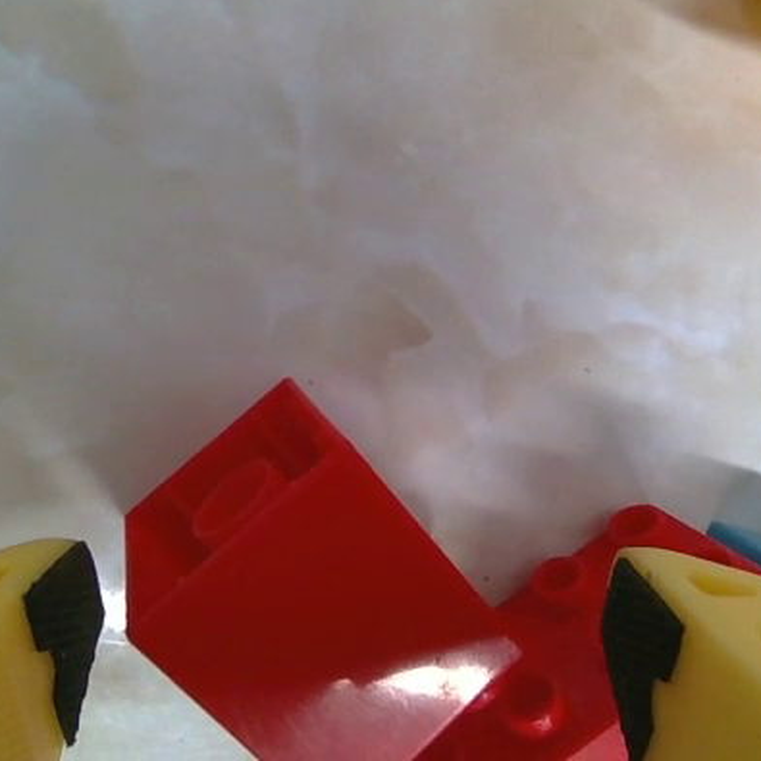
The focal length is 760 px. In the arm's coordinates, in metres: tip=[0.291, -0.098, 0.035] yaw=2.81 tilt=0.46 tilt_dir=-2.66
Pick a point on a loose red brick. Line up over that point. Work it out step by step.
Loose red brick: at (301, 609)
Where the gripper would land: (350, 581)
Offset right in the picture: about -0.008 m
Offset up in the picture: about 0.001 m
Picture right, in the arm's axes = (cos(yaw), sin(yaw)) = (cos(2.81), sin(2.81)) = (-0.946, 0.326)
Picture up, in the arm's axes = (-sin(yaw), cos(yaw)) = (-0.326, -0.946)
Move = offset right * picture right + offset up * picture up = -0.008 * (-0.946, 0.326) + 0.001 * (-0.326, -0.946) = (0.007, -0.004) m
Goal = tip + move = (0.291, -0.098) + (0.007, -0.004) = (0.298, -0.102) m
Length of the move = sqrt(0.007^2 + (-0.004)^2) = 0.008 m
Lined up already (within 0.02 m)? 0.008 < 0.02, so yes
